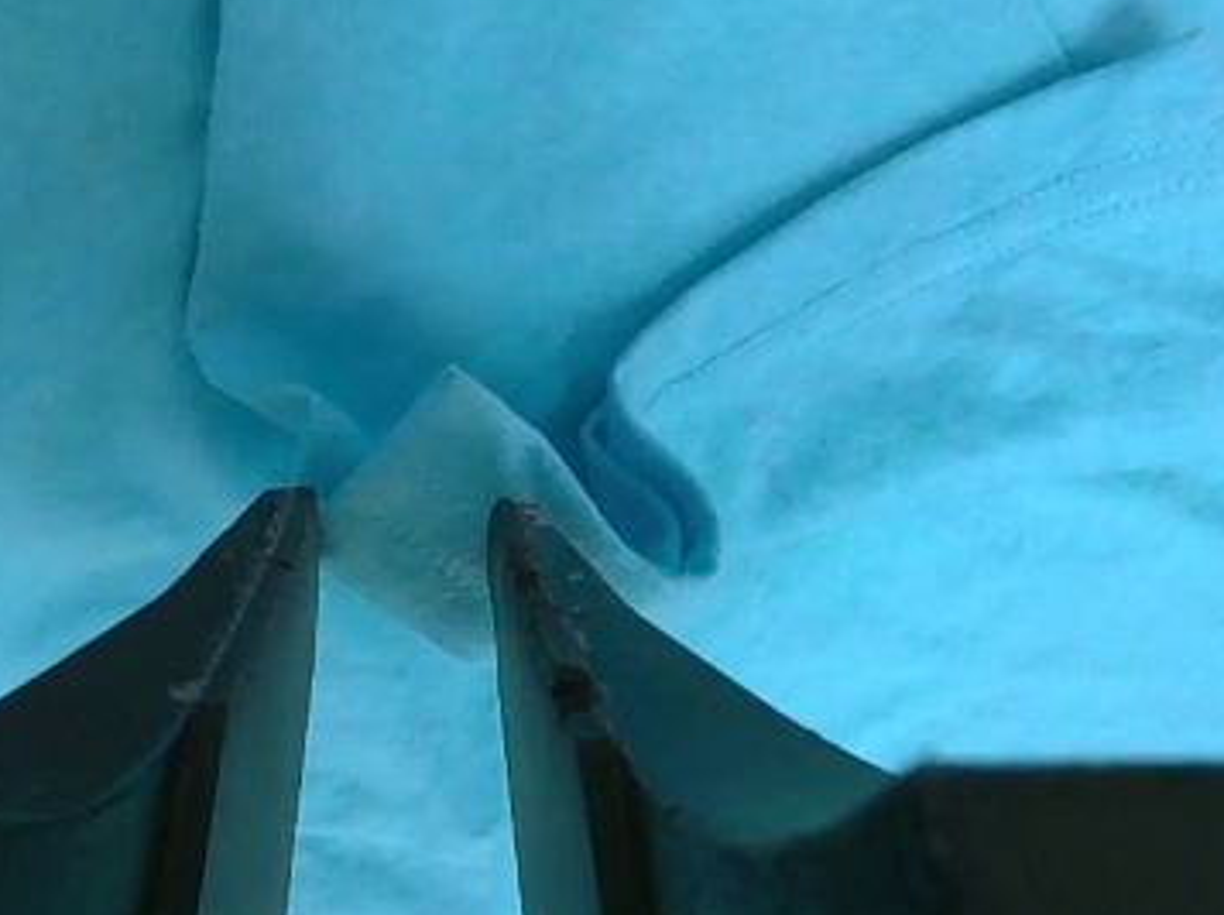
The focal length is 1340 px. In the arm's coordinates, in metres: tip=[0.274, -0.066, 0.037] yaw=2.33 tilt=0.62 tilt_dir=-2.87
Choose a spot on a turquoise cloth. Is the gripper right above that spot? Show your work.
Turquoise cloth: pixel (807, 63)
Spot straight below the gripper: (382, 513)
Gap right in the picture ≈ 0.061 m
Gap up in the picture ≈ 0.050 m
Picture right, in the arm's axes = (cos(yaw), sin(yaw)) = (cos(2.33), sin(2.33)) = (-0.688, 0.725)
Picture up, in the arm's axes = (-sin(yaw), cos(yaw)) = (-0.725, -0.688)
Move = gap right × picture right + gap up × picture up = 0.061 × (-0.688, 0.725) + 0.050 × (-0.725, -0.688) = (-0.078, 0.010) m
Target = tip + move = (0.274, -0.066) + (-0.078, 0.010) = (0.196, -0.056) m
Distance to move = √((-0.078)² + 0.010²) = 0.079 m
Lined up (within 0.02 m)? 0.079 ≥ 0.02, so no
